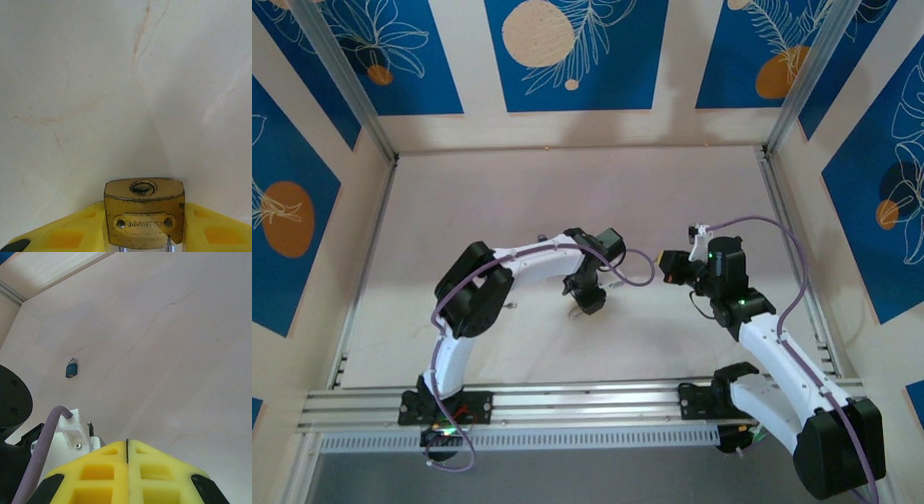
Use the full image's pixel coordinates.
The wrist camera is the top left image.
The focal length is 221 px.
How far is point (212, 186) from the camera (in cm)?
9.1
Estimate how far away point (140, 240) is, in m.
0.080
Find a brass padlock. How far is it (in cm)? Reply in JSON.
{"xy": [143, 212], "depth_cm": 7.7}
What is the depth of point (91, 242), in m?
0.063
